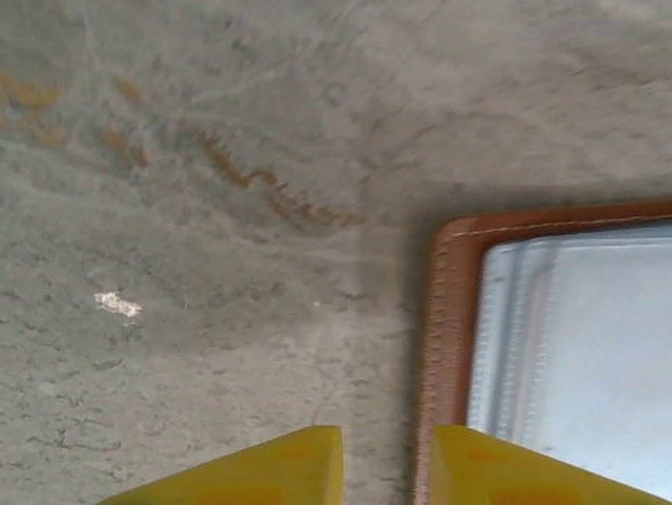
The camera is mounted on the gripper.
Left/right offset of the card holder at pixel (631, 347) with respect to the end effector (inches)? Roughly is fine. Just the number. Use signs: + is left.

-2

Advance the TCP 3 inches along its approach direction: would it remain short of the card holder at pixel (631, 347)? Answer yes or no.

no

